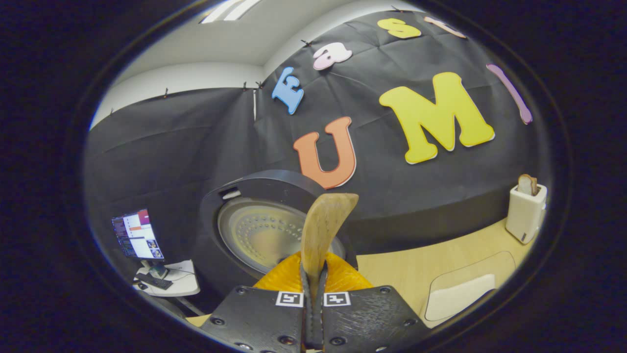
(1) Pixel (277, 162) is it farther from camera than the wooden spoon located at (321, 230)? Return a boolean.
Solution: True
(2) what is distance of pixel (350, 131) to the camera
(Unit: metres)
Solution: 0.61 m.
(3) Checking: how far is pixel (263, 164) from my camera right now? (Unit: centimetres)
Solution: 97 cm.
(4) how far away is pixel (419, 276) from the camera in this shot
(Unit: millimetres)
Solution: 326 mm.
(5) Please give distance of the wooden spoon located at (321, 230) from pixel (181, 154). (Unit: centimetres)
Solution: 110 cm.
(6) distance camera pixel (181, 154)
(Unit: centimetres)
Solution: 75 cm.
